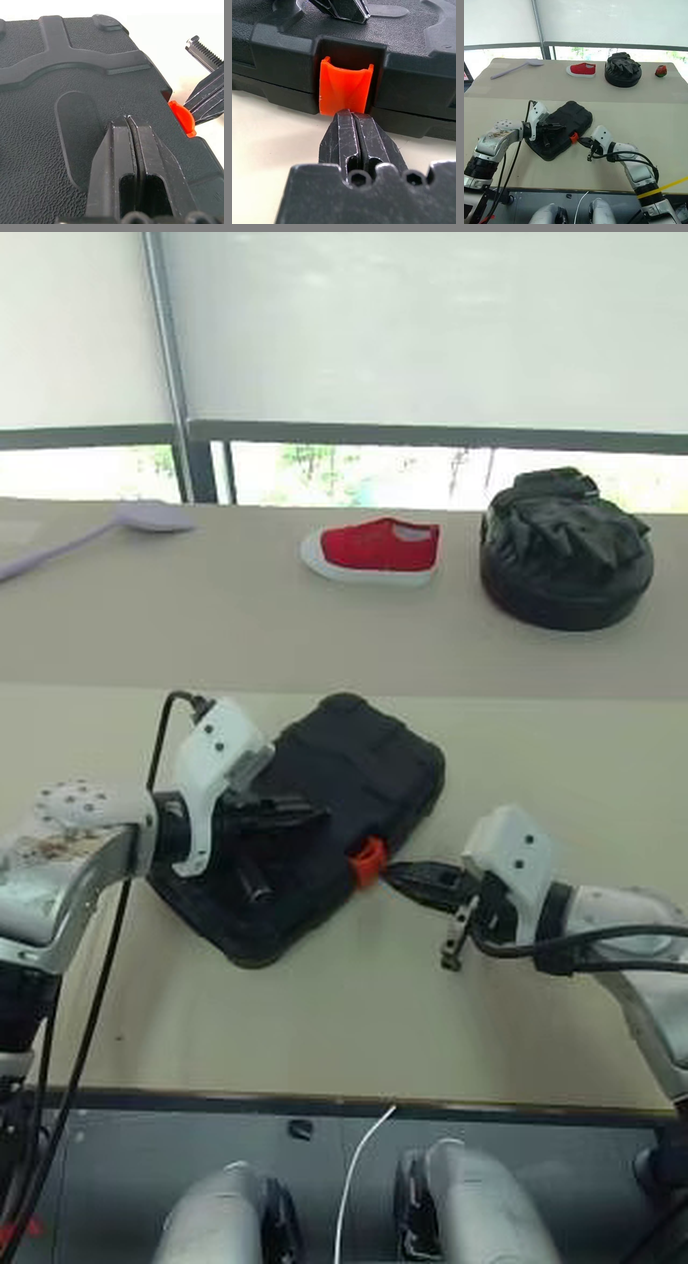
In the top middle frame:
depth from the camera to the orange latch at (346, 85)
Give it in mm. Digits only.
94

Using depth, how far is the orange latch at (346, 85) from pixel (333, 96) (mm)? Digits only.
11

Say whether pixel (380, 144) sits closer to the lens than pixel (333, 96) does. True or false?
true

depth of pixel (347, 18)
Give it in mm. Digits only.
110

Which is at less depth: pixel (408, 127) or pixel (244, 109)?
pixel (408, 127)

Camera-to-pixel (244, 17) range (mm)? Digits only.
106

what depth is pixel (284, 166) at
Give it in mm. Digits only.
119

